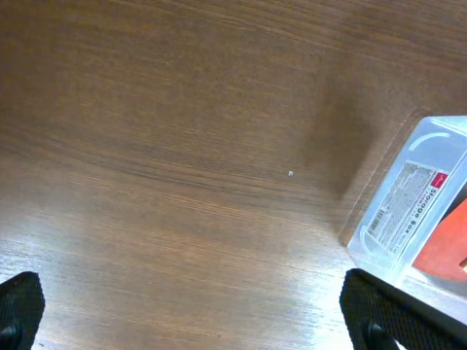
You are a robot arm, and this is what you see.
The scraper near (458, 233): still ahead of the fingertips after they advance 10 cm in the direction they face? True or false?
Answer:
true
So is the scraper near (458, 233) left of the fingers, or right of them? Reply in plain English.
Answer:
Going by the photo, right.
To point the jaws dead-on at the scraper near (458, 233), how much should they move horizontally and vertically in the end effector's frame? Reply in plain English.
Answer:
Move 27.3 cm right and 12.4 cm down.
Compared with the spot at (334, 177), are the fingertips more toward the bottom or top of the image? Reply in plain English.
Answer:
The fingertips are nearer the bottom of the image than the spot at (334, 177).
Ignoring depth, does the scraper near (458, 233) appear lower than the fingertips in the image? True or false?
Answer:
False.
